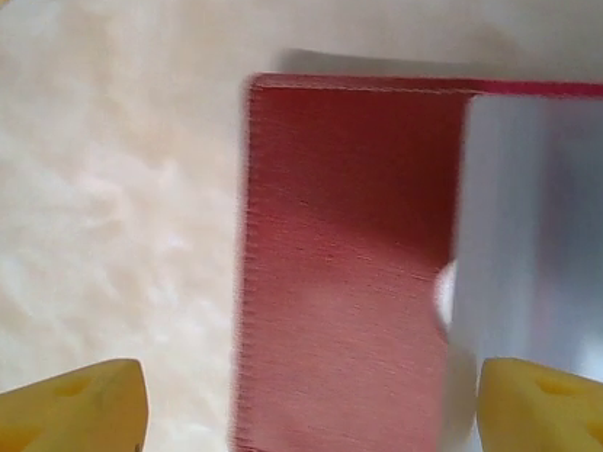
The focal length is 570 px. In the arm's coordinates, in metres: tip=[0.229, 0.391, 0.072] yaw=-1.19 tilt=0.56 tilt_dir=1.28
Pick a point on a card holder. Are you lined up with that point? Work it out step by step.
Card holder: at (346, 281)
Going straight down, the gripper lands at: (403, 293)
Offset right in the image ~ -0.014 m
Offset up in the image ~ 0.001 m
Image right, in the arm's axes = (cos(yaw), sin(yaw)) = (cos(-1.19), sin(-1.19)) = (0.372, -0.928)
Image up, in the arm's axes = (-sin(yaw), cos(yaw)) = (0.928, 0.372)
Move = offset right * image right + offset up * image up = -0.014 * (0.372, -0.928) + 0.001 * (0.928, 0.372) = (-0.004, 0.013) m
New position = tip + move = (0.229, 0.391) + (-0.004, 0.013) = (0.225, 0.404) m
Length of the move = sqrt((-0.004)**2 + 0.013**2) = 0.014 m
Lined up (within 0.02 m)? 0.014 < 0.02, so yes
